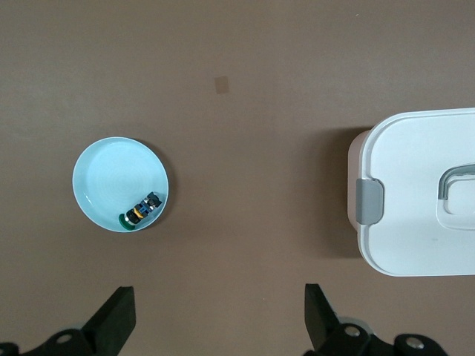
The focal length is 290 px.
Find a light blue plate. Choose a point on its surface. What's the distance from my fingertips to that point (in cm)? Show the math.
Where the fingertips would meet: at (221, 289), depth ≈ 16.4 cm
Light blue plate: at (117, 170), depth ≈ 55.4 cm
Forward = object depth - fingertip depth = 55.4 - 16.4 = 39.0 cm
Right of the fingertips ≈ -22.6 cm
Down from the fingertips ≈ -8.3 cm
Total distance = √(forward² + right² + down²) = √(39.0² + (-22.6)² + (-8.3)²) = 45.8 cm
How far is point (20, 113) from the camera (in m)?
0.54
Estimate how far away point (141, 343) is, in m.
0.62
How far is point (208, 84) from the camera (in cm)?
52.5
